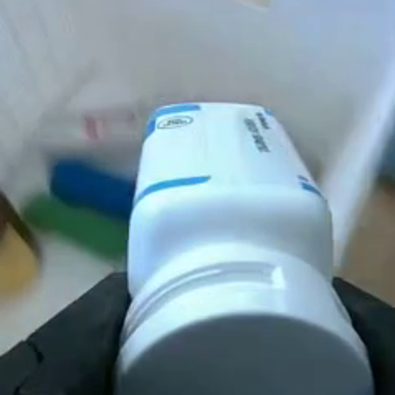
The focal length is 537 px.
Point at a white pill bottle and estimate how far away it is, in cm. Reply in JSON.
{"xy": [223, 182], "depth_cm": 8.9}
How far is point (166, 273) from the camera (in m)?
0.080
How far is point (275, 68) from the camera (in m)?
0.432
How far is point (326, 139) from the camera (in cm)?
46.2
